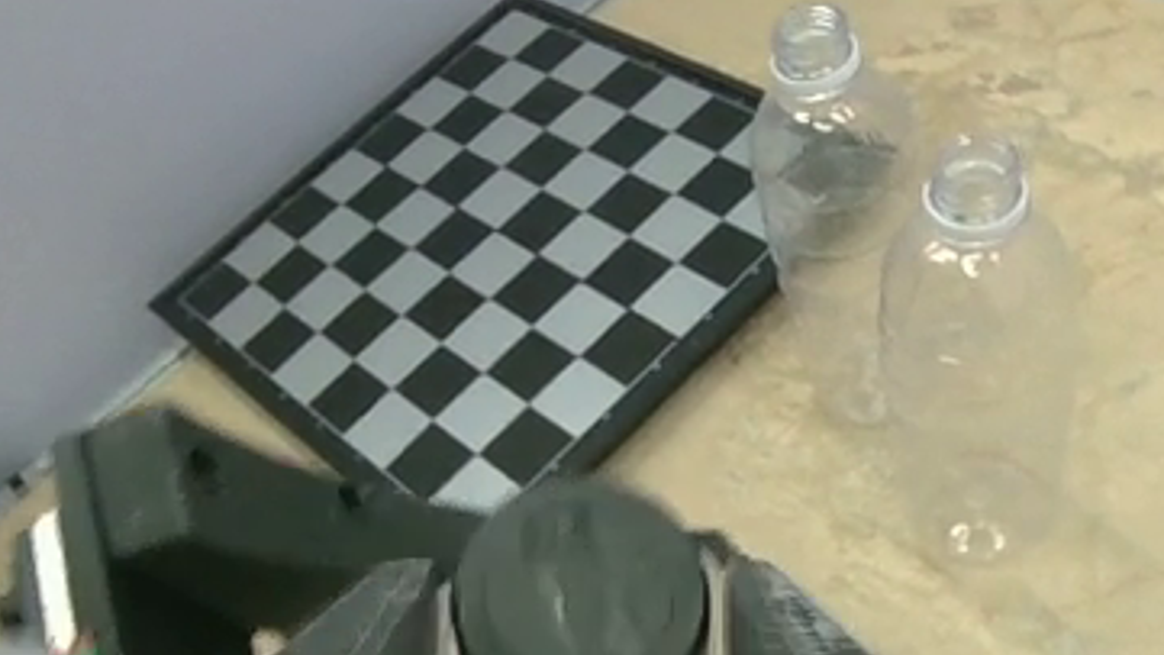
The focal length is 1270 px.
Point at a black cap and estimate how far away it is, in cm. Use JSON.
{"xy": [575, 592], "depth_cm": 14.2}
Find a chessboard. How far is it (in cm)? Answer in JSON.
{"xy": [527, 246], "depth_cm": 68.8}
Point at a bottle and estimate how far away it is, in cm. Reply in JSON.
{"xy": [985, 279], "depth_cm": 39.8}
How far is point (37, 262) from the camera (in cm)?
71.3
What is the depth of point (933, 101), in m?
0.696
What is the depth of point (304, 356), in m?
0.689
